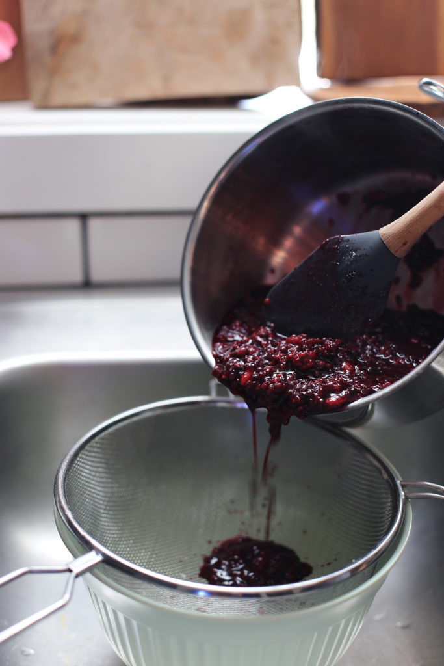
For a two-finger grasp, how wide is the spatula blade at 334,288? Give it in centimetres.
5.2 centimetres

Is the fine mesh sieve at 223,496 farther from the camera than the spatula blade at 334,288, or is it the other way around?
the fine mesh sieve

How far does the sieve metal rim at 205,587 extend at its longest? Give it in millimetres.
175 millimetres

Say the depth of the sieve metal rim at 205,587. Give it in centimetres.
46.4 centimetres

